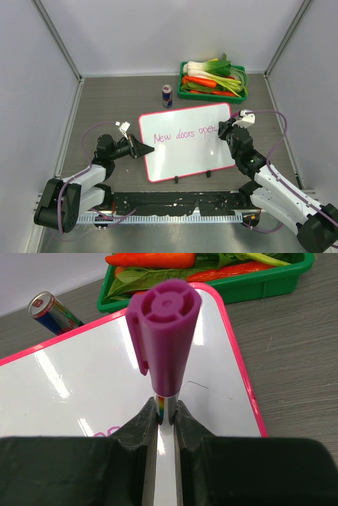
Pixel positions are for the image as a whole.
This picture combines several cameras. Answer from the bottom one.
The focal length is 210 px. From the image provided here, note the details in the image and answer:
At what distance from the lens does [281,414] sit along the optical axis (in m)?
0.273

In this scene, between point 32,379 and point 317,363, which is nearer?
point 32,379

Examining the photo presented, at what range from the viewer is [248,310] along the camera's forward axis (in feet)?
1.168

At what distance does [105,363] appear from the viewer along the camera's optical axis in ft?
0.627

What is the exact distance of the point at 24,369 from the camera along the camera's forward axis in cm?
19.8

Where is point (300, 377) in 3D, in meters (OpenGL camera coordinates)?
(0.181, 0.002, -0.284)

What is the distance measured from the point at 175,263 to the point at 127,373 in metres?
0.257

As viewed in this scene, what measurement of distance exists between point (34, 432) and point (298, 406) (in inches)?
12.28

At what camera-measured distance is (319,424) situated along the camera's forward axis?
254 millimetres

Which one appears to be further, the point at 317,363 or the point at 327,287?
the point at 327,287

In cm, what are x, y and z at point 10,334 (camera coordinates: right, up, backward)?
(-46.4, 13.2, -59.6)

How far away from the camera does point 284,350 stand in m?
0.307

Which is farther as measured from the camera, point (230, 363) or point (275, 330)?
point (275, 330)

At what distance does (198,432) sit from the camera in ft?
0.282

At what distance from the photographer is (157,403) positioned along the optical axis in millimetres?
93

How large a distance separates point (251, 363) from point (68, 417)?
0.259 m

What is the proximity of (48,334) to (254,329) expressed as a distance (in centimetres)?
49.0

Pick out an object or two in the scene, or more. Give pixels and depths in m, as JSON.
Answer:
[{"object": "purple marker", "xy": [164, 332], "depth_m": 0.044}]
